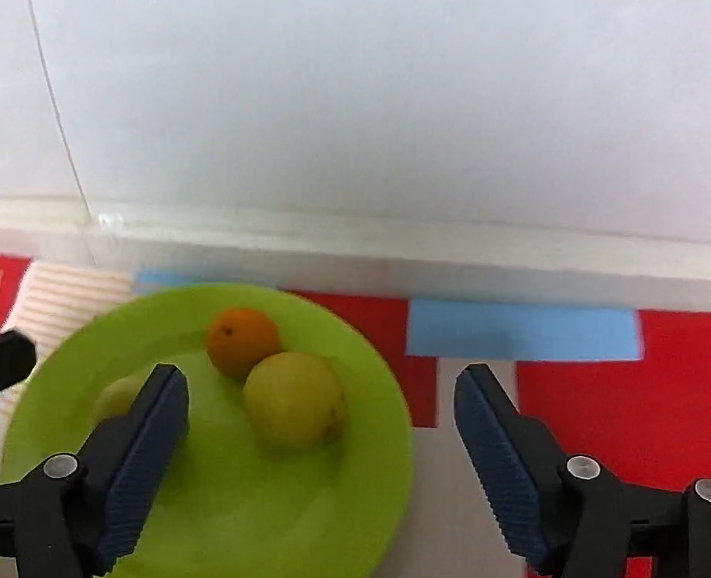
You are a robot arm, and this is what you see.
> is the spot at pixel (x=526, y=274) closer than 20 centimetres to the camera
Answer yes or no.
no
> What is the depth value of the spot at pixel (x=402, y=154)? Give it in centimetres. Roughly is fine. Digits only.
26
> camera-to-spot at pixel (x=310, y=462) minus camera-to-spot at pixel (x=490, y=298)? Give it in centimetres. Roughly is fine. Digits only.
-7
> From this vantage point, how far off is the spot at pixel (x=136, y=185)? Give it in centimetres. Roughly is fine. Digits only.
29
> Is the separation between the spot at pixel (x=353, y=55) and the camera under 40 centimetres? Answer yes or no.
yes
